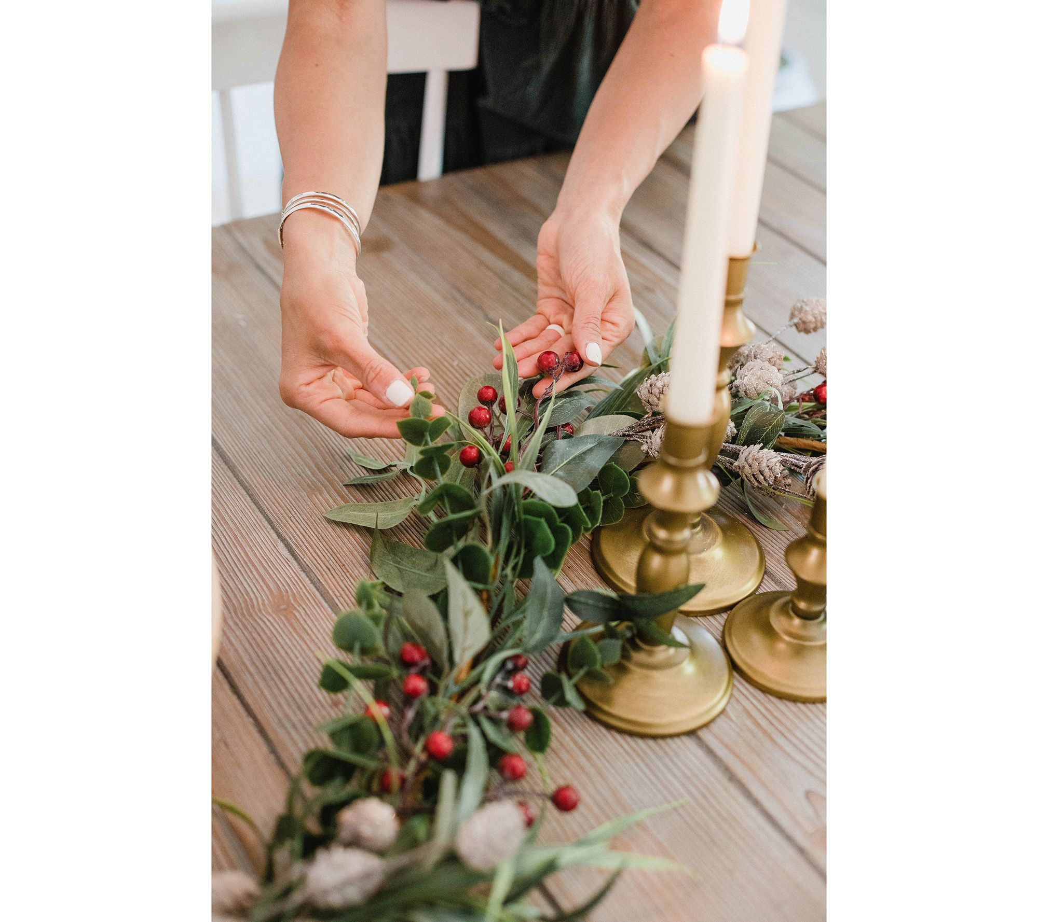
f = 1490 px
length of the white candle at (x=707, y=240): 20 centimeters
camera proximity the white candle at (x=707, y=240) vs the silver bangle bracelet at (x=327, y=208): The white candle
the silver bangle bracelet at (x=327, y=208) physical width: 6 centimeters
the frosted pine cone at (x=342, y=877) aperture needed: 3 centimeters
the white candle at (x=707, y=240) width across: 2 centimeters
